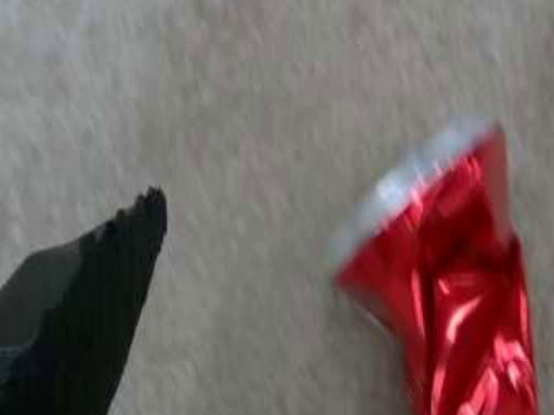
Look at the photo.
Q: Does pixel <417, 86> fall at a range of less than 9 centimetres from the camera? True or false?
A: False.
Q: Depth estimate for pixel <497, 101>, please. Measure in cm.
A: 17.1 centimetres.
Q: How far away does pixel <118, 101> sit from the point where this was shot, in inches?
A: 7.2 inches.
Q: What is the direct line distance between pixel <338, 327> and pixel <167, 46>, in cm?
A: 8.9 centimetres.
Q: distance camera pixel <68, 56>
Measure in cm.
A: 18.6 centimetres.
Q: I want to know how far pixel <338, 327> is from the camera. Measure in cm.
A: 16.2 centimetres.
